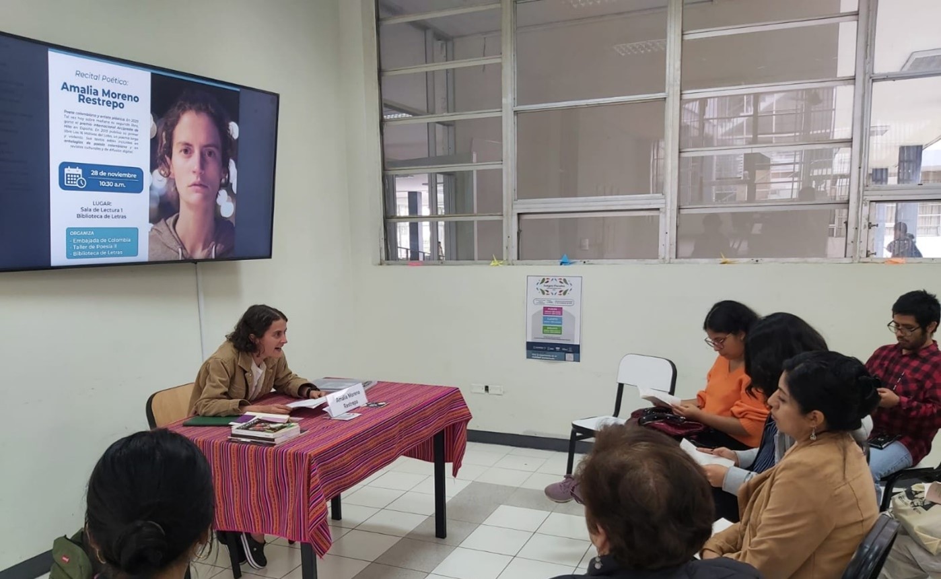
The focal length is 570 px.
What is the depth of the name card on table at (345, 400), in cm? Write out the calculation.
Opposite edges: (324, 409), (366, 394)
True span ≈ 19.0 cm
Apparent span = √((366 - 324)² + (409 - 394)²) = 45 px
Depth = focal length × true span / apparent span = 570 × 19.0 / 45 = 240.7 cm
